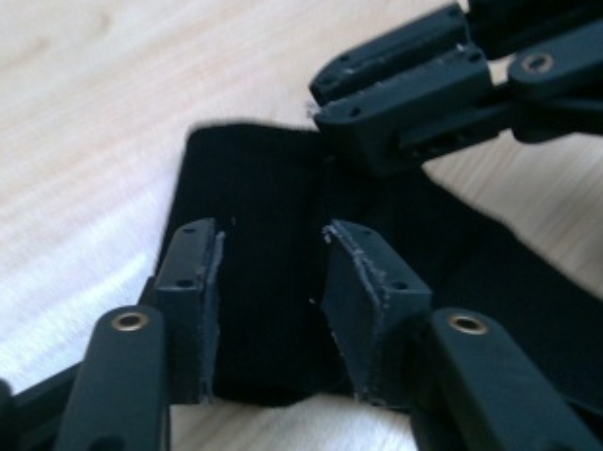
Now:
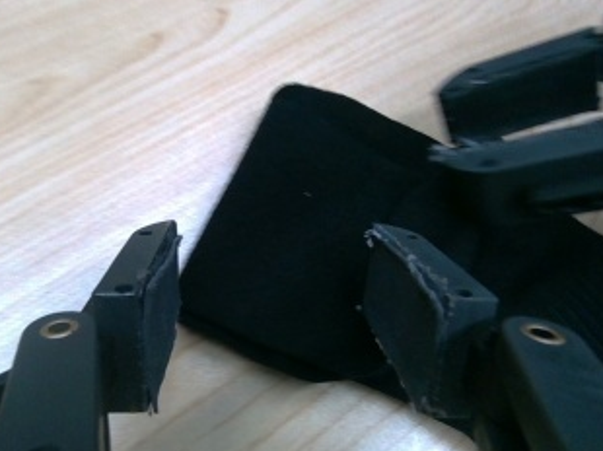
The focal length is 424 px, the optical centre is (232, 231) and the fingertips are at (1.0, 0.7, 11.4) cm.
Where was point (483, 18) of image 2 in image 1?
[350, 17]
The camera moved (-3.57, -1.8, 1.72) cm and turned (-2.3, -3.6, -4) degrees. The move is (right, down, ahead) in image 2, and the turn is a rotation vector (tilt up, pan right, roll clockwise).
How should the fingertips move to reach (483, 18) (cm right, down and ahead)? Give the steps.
In image 1: (350, 17)
Lens distortion: small
Without the rotation = (350, 17) rotated by (2.3, 3.6, 4) degrees = (398, 1)
Parallax in x = 398 - 483 = -85 px
Pixels from centre = 398 - 232 = 166 px
Depth = (focal length × move right - pixels from centre × move ahead) / parallax = (424 × (-3.57) - 166 × 1.72) / (-85) = (-1513.68 - 285.52) / (-85) = -1799.2 / (-85) = 21.2 cm
Right of the camera ≈ 12.7 cm
Down from the camera ≈ -10.8 cm
From the fingertips = (right, down, depth) - fingertips = (12.7, -10.8, 21.2) - (1.0, 0.7, 11.4) = (11.7, -11.5, 9.8) cm
Between the fingers? no
